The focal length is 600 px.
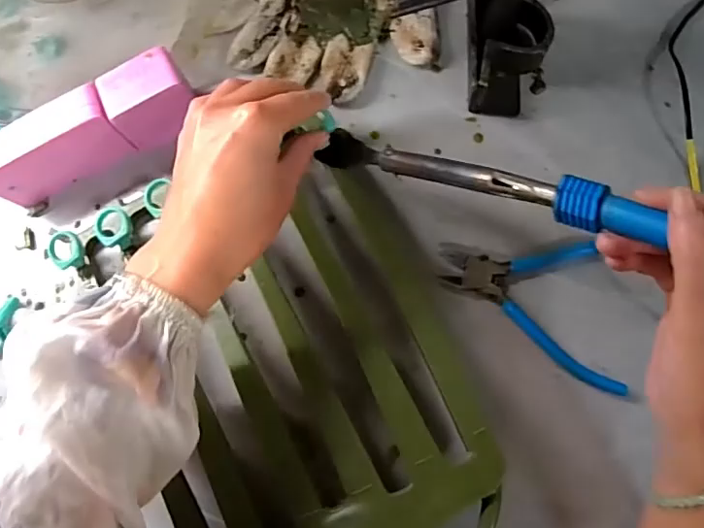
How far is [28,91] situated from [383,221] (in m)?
0.288

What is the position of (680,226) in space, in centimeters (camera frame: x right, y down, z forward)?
(15.1, -2.0, 24.3)

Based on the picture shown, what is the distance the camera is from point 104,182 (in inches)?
16.73

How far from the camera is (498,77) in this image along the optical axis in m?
0.422

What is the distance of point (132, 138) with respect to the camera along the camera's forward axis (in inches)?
16.36

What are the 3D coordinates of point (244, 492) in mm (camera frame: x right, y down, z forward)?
(-62, 138, 338)

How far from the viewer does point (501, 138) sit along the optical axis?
416 millimetres

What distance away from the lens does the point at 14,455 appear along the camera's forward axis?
235 millimetres

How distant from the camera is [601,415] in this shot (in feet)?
1.211

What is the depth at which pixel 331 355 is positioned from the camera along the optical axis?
0.386 m

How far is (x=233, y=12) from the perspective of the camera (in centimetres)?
44.2

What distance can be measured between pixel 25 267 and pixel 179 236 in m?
0.209

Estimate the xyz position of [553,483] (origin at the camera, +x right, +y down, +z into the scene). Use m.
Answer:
(0.137, 0.139, 0.361)

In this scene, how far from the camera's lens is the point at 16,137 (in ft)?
1.181
